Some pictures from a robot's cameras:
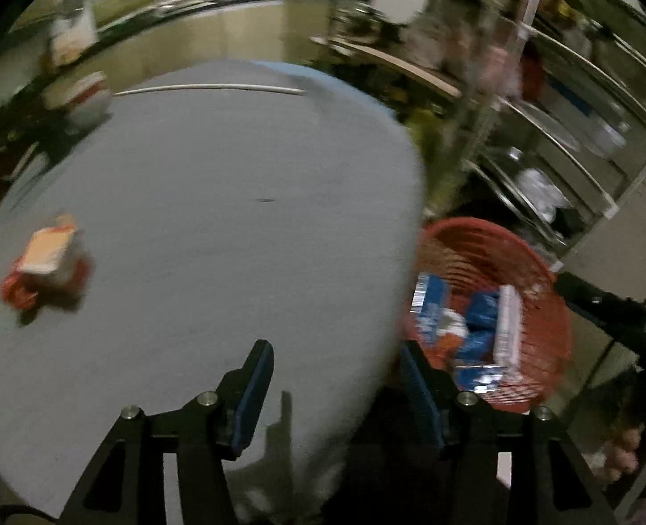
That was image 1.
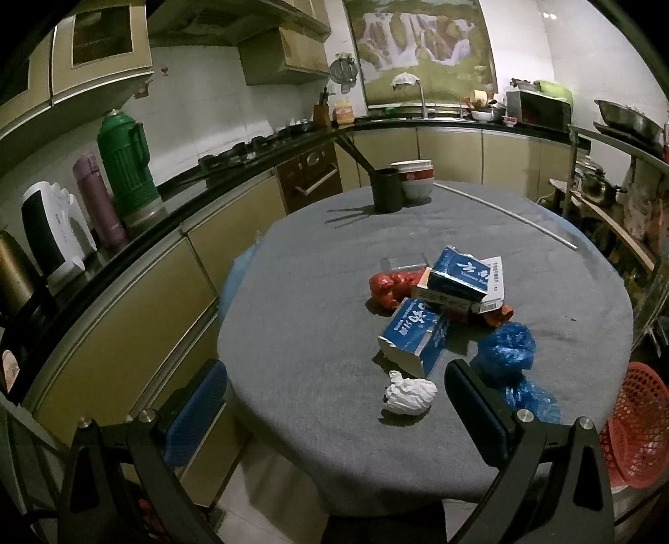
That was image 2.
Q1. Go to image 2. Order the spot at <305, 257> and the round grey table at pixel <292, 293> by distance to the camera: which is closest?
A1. It looks like the round grey table at pixel <292, 293> is nearer.

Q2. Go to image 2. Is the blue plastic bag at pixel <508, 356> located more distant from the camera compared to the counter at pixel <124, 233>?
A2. no

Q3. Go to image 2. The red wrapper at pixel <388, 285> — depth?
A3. Its depth is about 13.8 in.

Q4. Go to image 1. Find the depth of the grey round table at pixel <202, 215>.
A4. Somewhere near 9.3 in.

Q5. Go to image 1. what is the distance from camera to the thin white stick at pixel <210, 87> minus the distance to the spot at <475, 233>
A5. It's 3.4 in deeper.

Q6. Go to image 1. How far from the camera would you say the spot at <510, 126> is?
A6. Around 28.0 in.

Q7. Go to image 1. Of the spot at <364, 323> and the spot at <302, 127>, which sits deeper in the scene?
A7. The spot at <302, 127> lies farther out.

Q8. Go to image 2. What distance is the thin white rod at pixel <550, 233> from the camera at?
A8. The depth is 17.3 in.

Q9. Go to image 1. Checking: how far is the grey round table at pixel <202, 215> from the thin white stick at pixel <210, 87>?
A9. Somewhere around 14.0 in.

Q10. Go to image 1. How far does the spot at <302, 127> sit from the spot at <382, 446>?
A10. Around 14.0 in.

